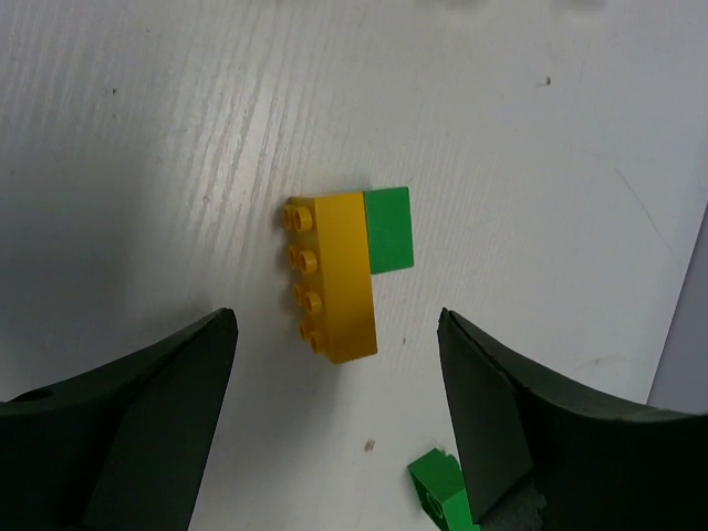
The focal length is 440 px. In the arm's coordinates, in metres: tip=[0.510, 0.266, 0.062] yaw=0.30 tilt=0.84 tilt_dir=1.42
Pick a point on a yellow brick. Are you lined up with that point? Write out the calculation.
Yellow brick: pixel (333, 278)
Where the gripper would land, going straight down: (323, 312)
Gap right in the picture ≈ 0.003 m
Gap up in the picture ≈ 0.013 m
Picture right, in the arm's axes = (cos(yaw), sin(yaw)) = (cos(0.30), sin(0.30)) = (0.955, 0.296)
Picture up, in the arm's axes = (-sin(yaw), cos(yaw)) = (-0.296, 0.955)
Move = gap right × picture right + gap up × picture up = 0.003 × (0.955, 0.296) + 0.013 × (-0.296, 0.955) = (-0.001, 0.013) m
Target = tip + move = (0.510, 0.266) + (-0.001, 0.013) = (0.509, 0.279) m
Distance to move = √((-0.001)² + 0.013²) = 0.013 m
Lined up (within 0.02 m)? 0.013 < 0.02, so yes
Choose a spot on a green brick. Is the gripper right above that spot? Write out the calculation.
Green brick: pixel (387, 229)
Where the gripper would land, going straight down: (323, 312)
Gap right in the picture ≈ 0.025 m
Gap up in the picture ≈ 0.030 m
Picture right, in the arm's axes = (cos(yaw), sin(yaw)) = (cos(0.30), sin(0.30)) = (0.955, 0.296)
Picture up, in the arm's axes = (-sin(yaw), cos(yaw)) = (-0.296, 0.955)
Move = gap right × picture right + gap up × picture up = 0.025 × (0.955, 0.296) + 0.030 × (-0.296, 0.955) = (0.015, 0.036) m
Target = tip + move = (0.510, 0.266) + (0.015, 0.036) = (0.525, 0.302) m
Distance to move = √(0.015² + 0.036²) = 0.039 m
Lined up (within 0.02 m)? 0.039 ≥ 0.02, so no
